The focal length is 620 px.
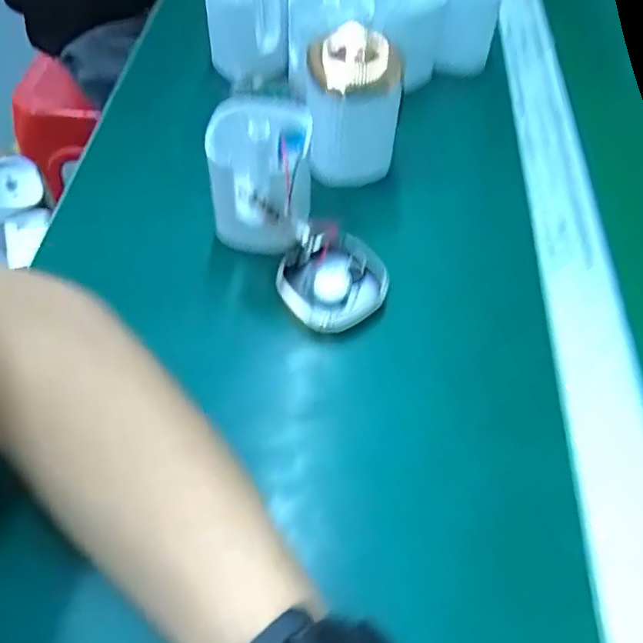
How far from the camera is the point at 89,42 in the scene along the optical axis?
73.4cm

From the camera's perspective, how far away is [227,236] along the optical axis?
368 millimetres

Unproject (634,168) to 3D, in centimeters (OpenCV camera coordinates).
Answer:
(21.7, -10.6, 42.8)

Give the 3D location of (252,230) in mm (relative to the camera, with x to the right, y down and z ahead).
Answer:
(-40, -53, 358)

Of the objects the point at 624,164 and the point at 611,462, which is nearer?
the point at 611,462

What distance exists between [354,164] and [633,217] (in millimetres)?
184

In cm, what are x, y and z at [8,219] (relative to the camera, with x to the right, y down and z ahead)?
(-35.6, -11.6, 70.3)

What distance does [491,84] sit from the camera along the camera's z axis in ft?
1.610

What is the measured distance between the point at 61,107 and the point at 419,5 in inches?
24.35

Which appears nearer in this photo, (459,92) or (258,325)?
(258,325)

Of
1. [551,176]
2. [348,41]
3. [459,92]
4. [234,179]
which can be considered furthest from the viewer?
[459,92]

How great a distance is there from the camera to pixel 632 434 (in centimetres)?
36.6

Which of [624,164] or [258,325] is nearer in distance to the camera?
[258,325]

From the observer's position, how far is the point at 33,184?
2.254 feet

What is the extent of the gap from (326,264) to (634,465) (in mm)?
219

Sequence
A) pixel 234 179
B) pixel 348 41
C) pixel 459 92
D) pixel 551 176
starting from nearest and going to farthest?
1. pixel 234 179
2. pixel 348 41
3. pixel 551 176
4. pixel 459 92

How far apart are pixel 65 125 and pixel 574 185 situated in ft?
2.407

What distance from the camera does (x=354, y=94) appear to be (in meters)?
0.363

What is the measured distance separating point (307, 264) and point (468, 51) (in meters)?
0.250

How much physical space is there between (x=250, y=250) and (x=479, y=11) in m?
0.264

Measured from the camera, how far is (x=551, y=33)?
539 mm

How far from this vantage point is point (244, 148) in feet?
1.101

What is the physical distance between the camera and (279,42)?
457 millimetres
